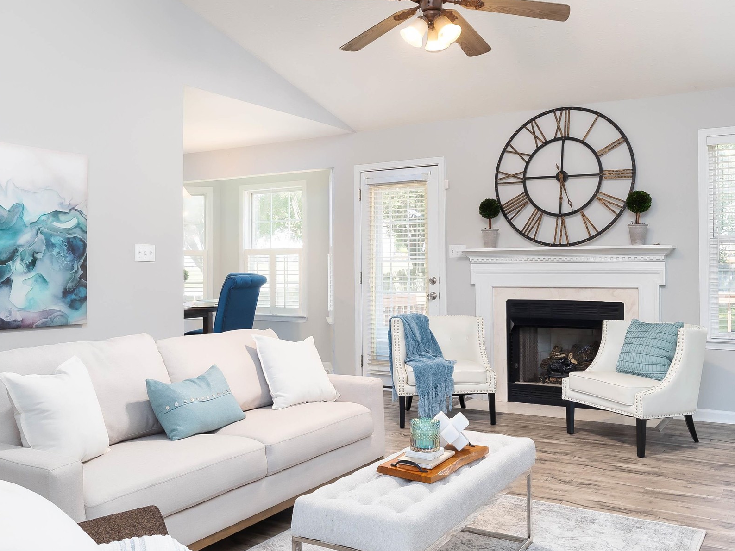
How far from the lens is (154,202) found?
4.64m

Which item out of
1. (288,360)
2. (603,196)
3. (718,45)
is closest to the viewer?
(288,360)

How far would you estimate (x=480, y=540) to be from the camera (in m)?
2.81

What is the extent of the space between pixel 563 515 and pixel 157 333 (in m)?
2.94

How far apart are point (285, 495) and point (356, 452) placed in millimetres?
591

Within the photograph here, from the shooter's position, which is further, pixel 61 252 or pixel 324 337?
pixel 324 337

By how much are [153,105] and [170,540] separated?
3535 mm

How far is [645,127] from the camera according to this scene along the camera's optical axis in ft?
16.5

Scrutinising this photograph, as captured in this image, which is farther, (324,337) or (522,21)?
(324,337)

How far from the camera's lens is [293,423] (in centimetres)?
308

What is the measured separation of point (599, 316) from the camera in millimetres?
5131

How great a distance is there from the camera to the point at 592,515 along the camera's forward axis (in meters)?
3.03

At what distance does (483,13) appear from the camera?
14.4ft

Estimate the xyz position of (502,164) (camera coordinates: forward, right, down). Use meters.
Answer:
(5.61, 1.16, -0.95)

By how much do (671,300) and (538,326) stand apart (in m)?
1.08

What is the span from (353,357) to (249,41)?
116 inches

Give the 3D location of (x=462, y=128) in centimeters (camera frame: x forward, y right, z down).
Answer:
(581, 84, -130)

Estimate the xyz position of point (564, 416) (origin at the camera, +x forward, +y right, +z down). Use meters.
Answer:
(5.18, 1.58, 1.13)

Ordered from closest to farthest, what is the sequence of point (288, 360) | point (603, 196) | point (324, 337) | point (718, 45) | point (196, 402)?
point (196, 402)
point (288, 360)
point (718, 45)
point (603, 196)
point (324, 337)

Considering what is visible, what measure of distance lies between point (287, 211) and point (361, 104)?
222 cm

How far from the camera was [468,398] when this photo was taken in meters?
5.72

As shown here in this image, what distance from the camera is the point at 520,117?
218 inches

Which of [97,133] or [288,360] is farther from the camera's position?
[97,133]
